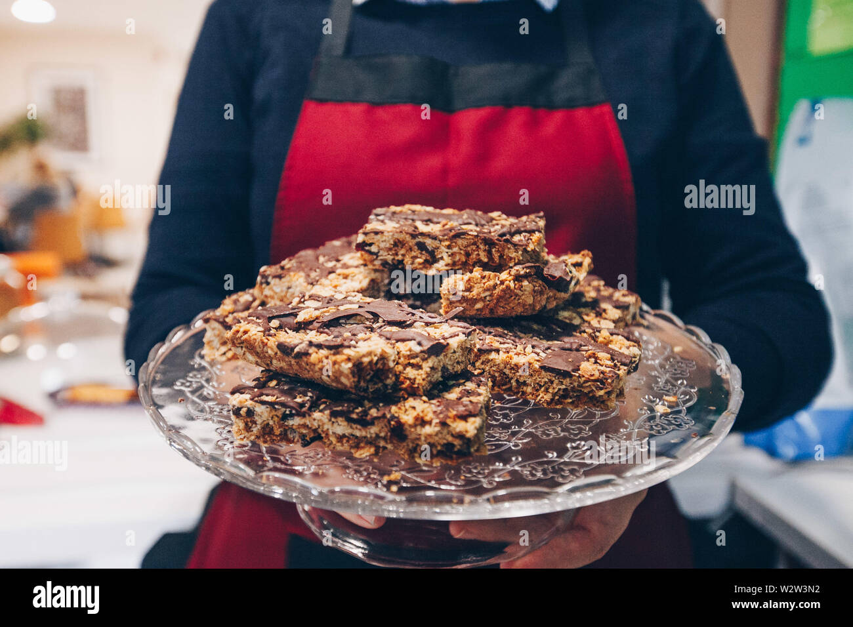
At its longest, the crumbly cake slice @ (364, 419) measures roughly 13.4 centimeters.
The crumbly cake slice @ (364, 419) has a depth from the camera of 40.3 centimeters.
